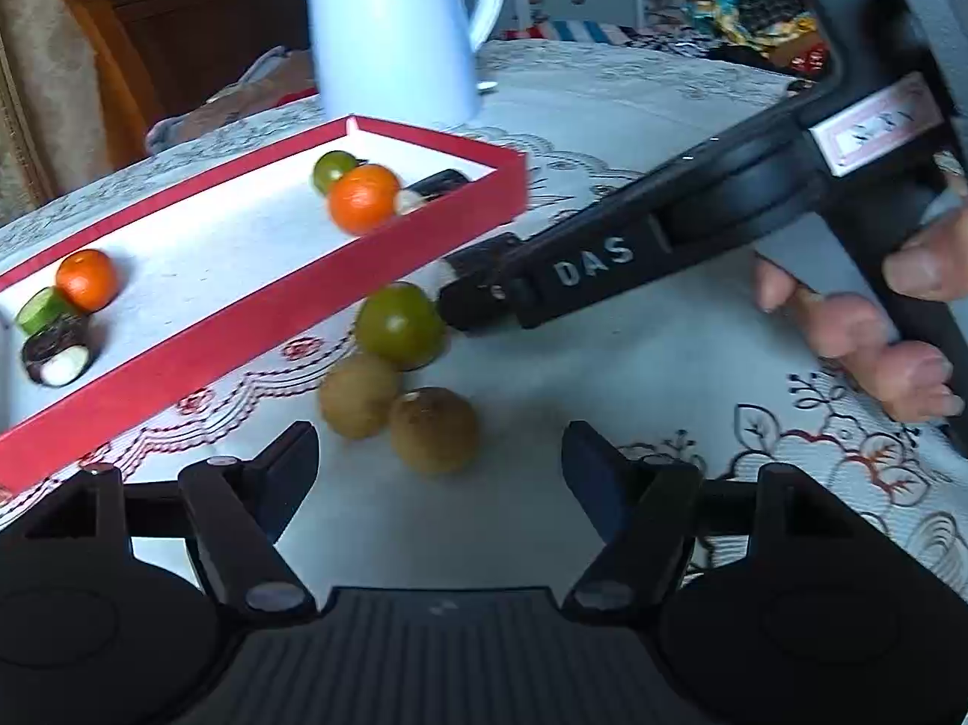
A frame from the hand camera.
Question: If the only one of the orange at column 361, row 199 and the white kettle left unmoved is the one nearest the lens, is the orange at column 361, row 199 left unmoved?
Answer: Yes

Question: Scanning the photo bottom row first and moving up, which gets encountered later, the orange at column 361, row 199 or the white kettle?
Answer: The white kettle

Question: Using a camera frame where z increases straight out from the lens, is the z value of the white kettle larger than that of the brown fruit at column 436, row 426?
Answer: Yes

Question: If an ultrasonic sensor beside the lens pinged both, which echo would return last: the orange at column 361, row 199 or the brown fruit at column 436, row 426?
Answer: The orange

